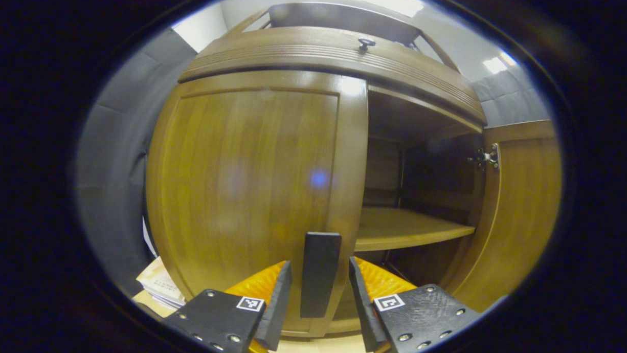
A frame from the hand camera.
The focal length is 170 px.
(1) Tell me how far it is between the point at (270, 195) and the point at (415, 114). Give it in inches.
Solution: They're about 10.7 inches apart.
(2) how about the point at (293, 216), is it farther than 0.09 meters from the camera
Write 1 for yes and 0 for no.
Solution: 1
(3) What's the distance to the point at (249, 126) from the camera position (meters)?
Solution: It's about 0.157 meters away.
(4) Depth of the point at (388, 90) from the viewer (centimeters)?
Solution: The point at (388, 90) sits about 17.8 centimeters away.
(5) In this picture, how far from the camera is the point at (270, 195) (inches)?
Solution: Around 6.3 inches.
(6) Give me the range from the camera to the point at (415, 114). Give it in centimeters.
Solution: About 22.6 centimeters from the camera.
